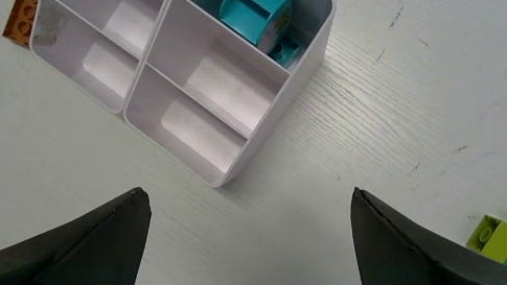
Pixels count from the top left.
### Find the distance between the white tray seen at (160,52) and the camera.
[A] 18.8 cm
[B] 29.9 cm
[B] 29.9 cm

### Horizontal alignment with the green-yellow lego seen at (494,238) requires moving which way, left or right?
[A] right
[B] left
[A] right

### After a 15 cm push forward along its pointing axis, is the end effector still shy of the green-yellow lego seen at (494,238)?
[A] No
[B] Yes
[A] No

### Is the white tray left or right of the robot hand?
[A] left
[B] right
[A] left

